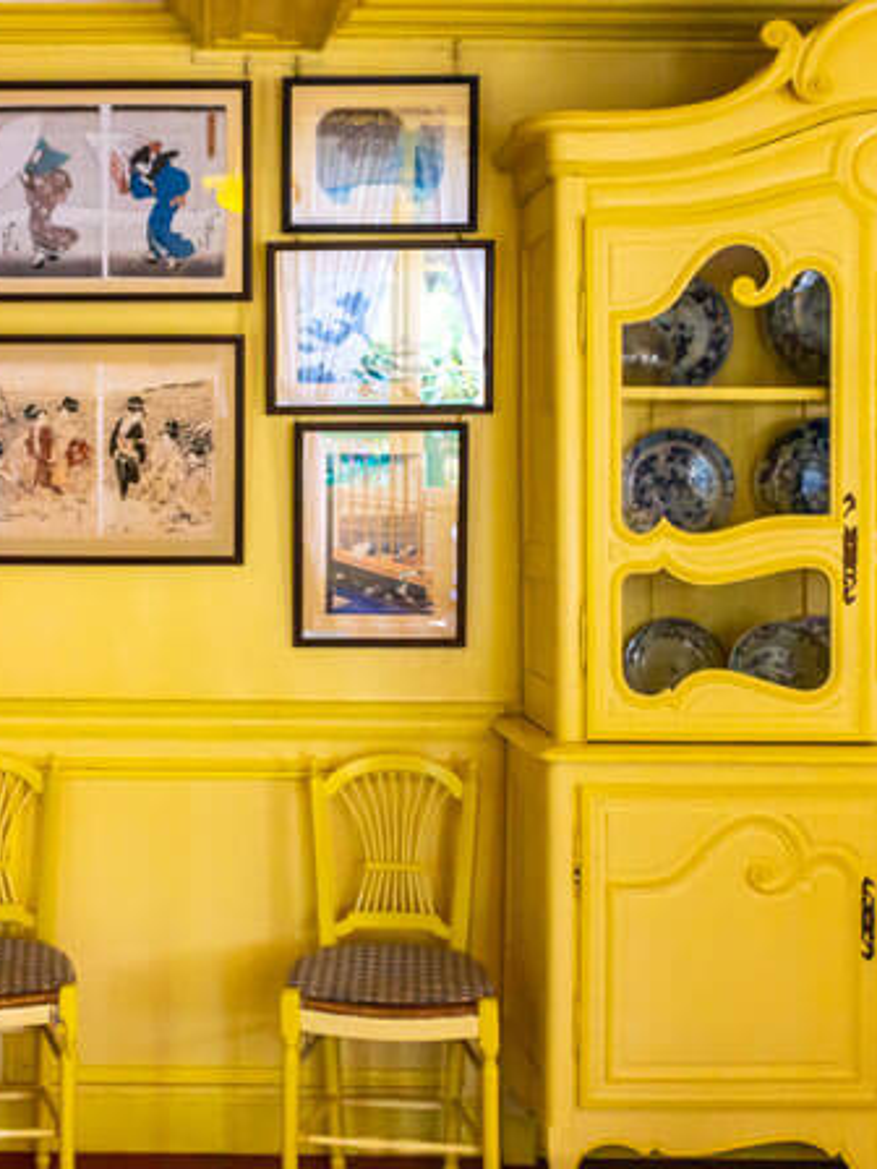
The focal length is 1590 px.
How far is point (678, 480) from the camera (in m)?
3.492
